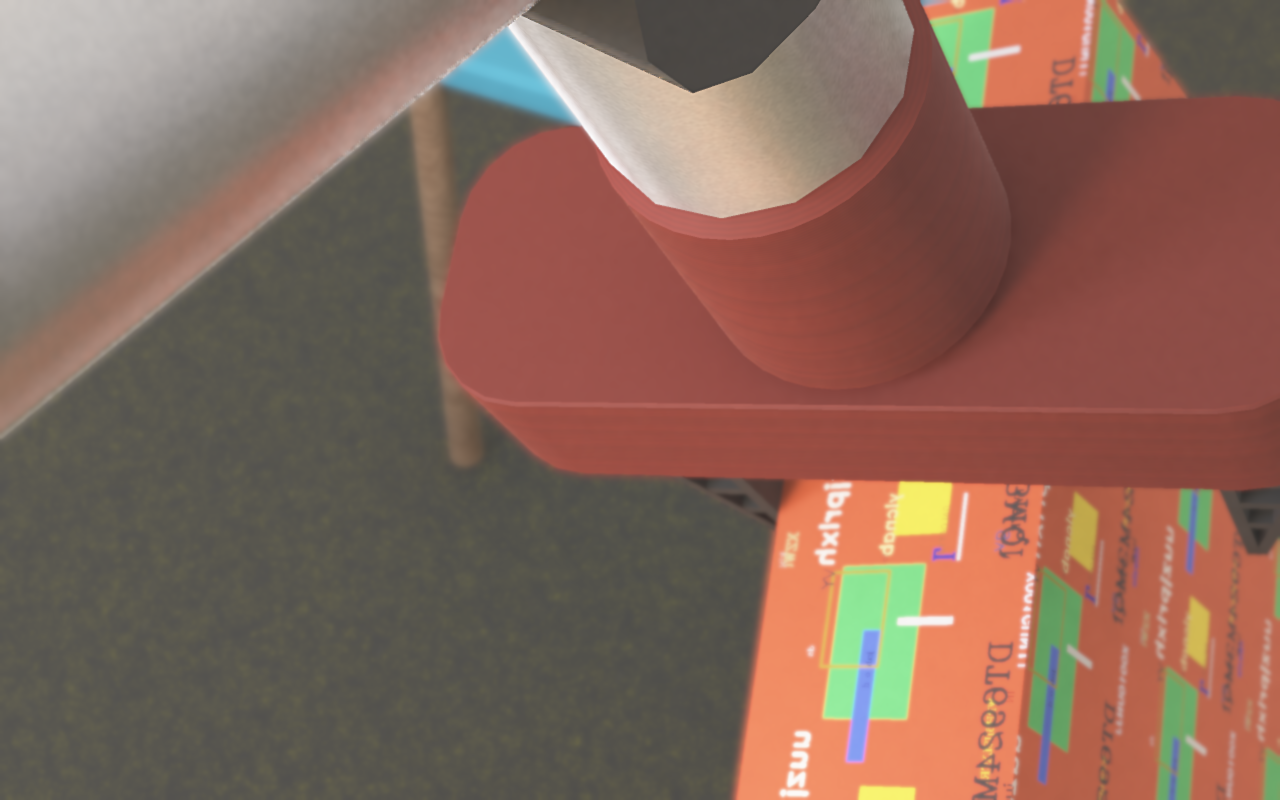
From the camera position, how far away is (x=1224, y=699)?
474 mm

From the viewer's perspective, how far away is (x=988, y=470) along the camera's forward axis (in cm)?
33.9

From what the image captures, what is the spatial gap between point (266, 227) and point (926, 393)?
1.729 m

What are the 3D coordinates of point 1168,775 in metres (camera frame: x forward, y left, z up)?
(0.444, -0.110, -0.078)

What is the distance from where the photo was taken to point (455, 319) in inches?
14.11

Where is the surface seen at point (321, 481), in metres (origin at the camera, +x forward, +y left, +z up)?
(1.799, 0.268, -0.069)

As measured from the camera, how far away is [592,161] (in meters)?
0.361

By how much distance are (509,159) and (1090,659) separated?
5.95 inches

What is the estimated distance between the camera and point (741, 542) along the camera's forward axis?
175.5 cm

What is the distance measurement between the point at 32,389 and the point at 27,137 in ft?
0.061

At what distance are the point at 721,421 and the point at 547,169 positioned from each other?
5.7cm

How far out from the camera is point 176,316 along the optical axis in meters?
1.924

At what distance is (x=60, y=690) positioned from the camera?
166.5cm

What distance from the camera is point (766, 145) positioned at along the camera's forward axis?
26.5 centimetres

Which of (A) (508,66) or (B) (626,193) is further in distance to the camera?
(A) (508,66)

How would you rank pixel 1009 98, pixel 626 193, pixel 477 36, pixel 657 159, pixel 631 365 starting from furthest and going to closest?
1. pixel 1009 98
2. pixel 631 365
3. pixel 626 193
4. pixel 657 159
5. pixel 477 36

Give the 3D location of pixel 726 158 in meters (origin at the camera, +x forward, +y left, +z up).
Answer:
(0.267, -0.011, 0.030)

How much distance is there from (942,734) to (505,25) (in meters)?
0.224

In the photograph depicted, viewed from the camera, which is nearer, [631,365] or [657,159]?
[657,159]

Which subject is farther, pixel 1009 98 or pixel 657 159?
pixel 1009 98

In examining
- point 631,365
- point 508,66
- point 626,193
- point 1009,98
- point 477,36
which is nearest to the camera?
point 477,36

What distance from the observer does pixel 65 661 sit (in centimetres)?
168.2

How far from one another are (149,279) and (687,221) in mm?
136
